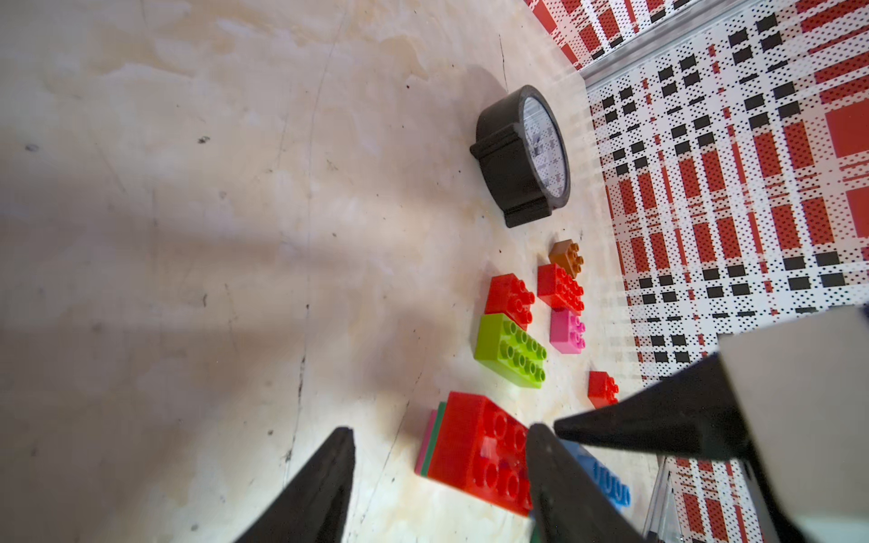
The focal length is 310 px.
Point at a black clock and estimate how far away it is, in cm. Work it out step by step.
Pixel: (517, 150)
Opposite edges: (496, 102), (551, 214)
Size in the image = sqrt((551 - 496)**2 + (214 - 102)**2) = 125 px
True size ~ 10.0 cm
Distance from the camera = focal length * true size / size in the image = 310 * 10.0 / 125 = 24.8 cm
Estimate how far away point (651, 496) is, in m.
0.49
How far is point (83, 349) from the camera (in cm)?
8.5
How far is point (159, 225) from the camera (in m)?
0.10
